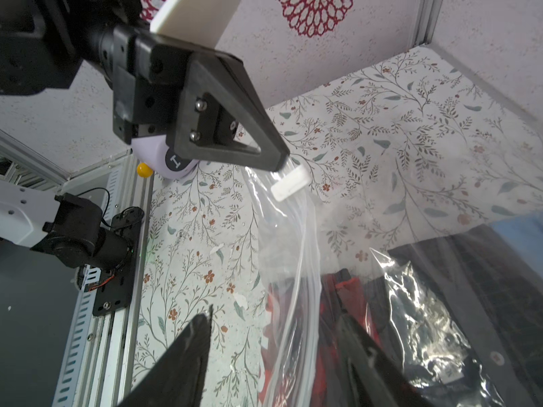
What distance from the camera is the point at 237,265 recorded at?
38.9cm

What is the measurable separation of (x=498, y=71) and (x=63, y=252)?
807 mm

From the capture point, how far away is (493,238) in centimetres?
30.3

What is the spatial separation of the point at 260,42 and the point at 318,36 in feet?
0.444

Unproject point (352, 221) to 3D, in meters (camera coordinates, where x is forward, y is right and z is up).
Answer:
(0.369, 0.131, -0.027)

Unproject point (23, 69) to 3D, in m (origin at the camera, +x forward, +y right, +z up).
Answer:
(0.149, -0.163, 0.082)

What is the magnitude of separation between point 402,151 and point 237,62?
363mm

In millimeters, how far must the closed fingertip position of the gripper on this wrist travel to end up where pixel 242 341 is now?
274

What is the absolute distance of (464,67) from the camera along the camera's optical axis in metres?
0.471

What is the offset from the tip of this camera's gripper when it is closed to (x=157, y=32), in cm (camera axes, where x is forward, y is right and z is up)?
(3.2, -6.6, 14.0)

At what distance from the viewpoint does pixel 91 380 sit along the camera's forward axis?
0.363m

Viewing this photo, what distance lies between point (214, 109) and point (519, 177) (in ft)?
1.447

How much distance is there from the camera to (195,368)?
0.271ft

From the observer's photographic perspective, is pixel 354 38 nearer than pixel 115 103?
No

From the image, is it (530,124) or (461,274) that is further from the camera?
(530,124)

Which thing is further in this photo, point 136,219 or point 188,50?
point 136,219

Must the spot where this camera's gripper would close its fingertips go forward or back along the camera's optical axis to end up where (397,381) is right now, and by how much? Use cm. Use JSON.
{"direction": "back", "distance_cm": 3.3}

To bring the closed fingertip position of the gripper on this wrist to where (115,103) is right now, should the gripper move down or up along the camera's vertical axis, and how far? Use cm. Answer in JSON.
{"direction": "up", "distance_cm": 10.7}

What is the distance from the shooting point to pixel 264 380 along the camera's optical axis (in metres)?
0.298

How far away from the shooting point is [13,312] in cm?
47.7

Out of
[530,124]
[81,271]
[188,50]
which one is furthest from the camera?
[81,271]

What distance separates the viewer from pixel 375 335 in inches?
11.38

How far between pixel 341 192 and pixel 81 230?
0.431 m

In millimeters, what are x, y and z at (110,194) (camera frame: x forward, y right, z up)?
(572, -403, 21)

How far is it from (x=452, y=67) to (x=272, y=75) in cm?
39.1

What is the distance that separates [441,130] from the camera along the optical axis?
40.3 cm

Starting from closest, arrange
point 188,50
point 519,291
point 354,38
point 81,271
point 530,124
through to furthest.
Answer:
point 188,50 → point 519,291 → point 530,124 → point 81,271 → point 354,38
